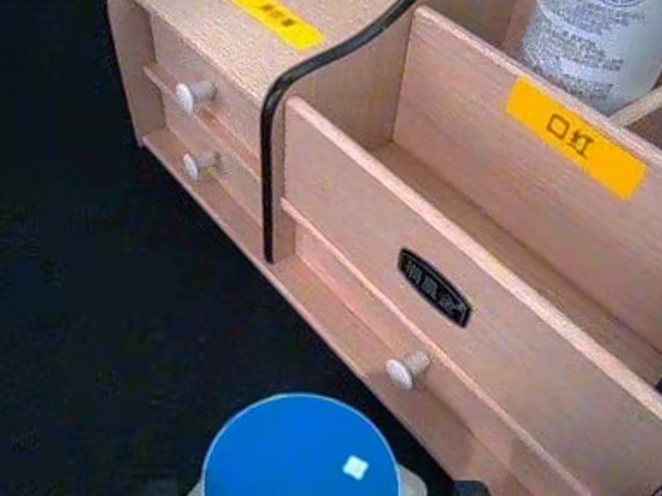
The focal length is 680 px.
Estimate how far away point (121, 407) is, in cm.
25.9
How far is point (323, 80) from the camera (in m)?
0.23
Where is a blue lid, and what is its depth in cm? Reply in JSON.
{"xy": [300, 472], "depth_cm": 18.6}
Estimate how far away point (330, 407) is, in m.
0.20
